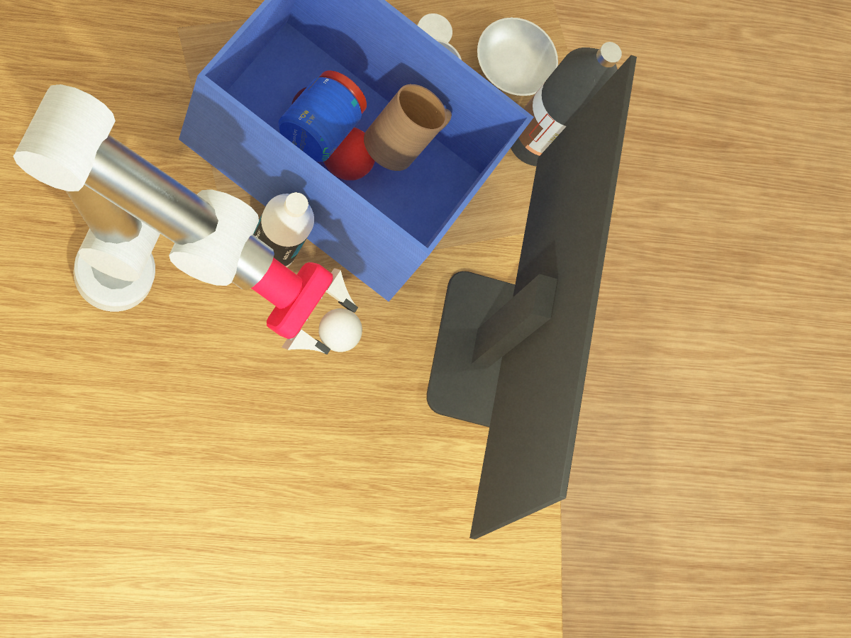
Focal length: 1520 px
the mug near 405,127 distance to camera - 6.9 ft.
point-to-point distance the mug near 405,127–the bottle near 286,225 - 0.7 ft.
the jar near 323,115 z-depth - 6.8 ft.
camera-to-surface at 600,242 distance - 6.0 ft.
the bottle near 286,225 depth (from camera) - 6.6 ft.
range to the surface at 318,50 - 7.4 ft.
